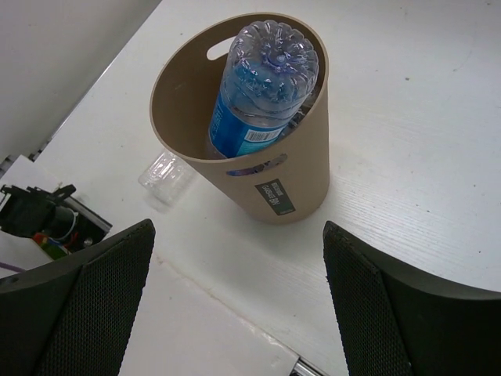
Q1. How wide is the bottle @ 270,74, so I know how far to open the claw (inches)? Tell me briefly.
A1. Around 2.3 inches across.

Q2. distance between the bottle @ 270,74 and the bin @ 284,193 (inches)? Answer in a sentence.
A2. I'd say 7.5 inches.

Q3. Need depth of the bottle @ 270,74 from the camera. Measure in inches. Answer in a sentence.
A3. It's 7.9 inches away.

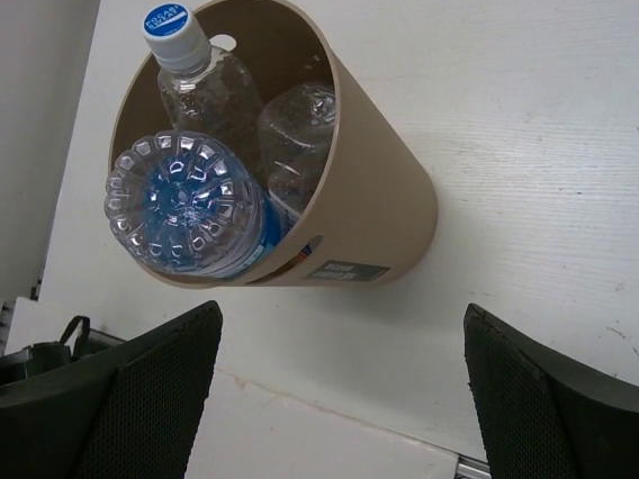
Q4. How wide is the white cap, so I know how far to open the claw (inches)? Tell me briefly.
A4. Around 1.2 inches across.

Q5. distance between the bin @ 368,220 and the bottle @ 186,209 (inches)? Answer in a sentence.
A5. I'd say 5.7 inches.

Q6. Need depth of the bottle @ 186,209 from the camera. Measure in inches. Answer in a sentence.
A6. It's 7.4 inches away.

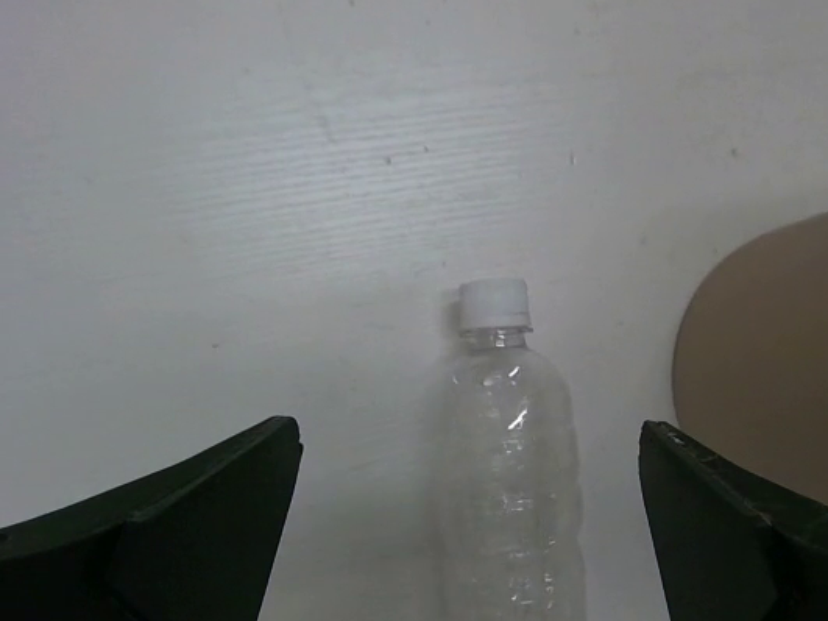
Q7. distance between the bottle @ 510,495 and the white cap @ 493,303 (inches)? Answer in a sentence.
A7. I'd say 3.4 inches.

Q8. Need depth of the bottle from the camera. Measure in inches. Answer in a sentence.
A8. It's 10.9 inches away.

